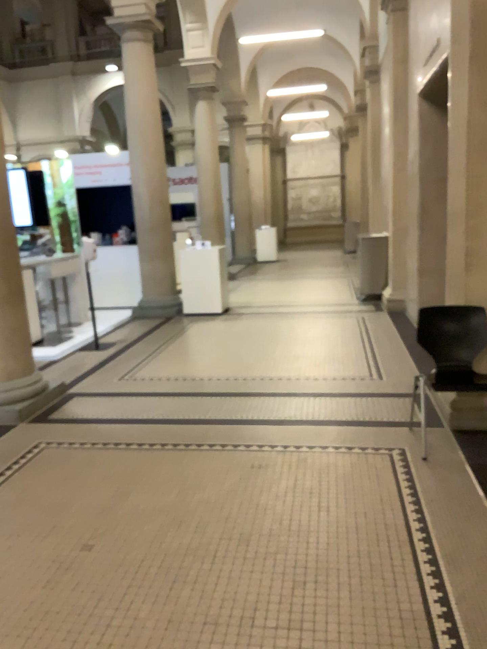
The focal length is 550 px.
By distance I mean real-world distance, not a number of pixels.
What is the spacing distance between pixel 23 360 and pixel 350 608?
11.1 feet

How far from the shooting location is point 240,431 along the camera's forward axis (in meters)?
3.74

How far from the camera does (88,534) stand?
2588 millimetres

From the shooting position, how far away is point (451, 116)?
3703 millimetres

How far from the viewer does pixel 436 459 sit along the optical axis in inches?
125

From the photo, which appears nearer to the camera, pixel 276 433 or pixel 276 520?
pixel 276 520

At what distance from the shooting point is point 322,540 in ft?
8.06

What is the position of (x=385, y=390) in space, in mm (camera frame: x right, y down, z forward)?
(1136, 580, 4336)

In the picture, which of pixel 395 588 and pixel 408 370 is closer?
pixel 395 588

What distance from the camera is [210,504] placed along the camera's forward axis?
2811 millimetres

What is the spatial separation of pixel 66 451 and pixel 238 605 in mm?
1863

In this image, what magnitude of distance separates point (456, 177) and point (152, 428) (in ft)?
8.99

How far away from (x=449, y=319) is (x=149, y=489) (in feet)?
6.88

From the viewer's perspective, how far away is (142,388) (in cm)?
472

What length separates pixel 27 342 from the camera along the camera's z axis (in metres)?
4.78

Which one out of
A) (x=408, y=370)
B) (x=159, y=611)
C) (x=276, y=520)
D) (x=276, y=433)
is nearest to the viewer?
(x=159, y=611)

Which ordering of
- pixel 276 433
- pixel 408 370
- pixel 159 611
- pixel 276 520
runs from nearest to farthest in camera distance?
pixel 159 611 → pixel 276 520 → pixel 276 433 → pixel 408 370

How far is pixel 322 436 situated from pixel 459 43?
2.65 meters

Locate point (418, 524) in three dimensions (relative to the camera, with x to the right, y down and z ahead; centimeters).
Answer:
(81, 95, 251)

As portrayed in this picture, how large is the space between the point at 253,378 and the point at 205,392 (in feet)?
1.61

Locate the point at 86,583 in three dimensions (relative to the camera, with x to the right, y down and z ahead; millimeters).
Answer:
(-643, 1095, 2250)

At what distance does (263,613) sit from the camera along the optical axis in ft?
6.68

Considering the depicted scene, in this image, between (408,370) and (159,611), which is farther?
(408,370)
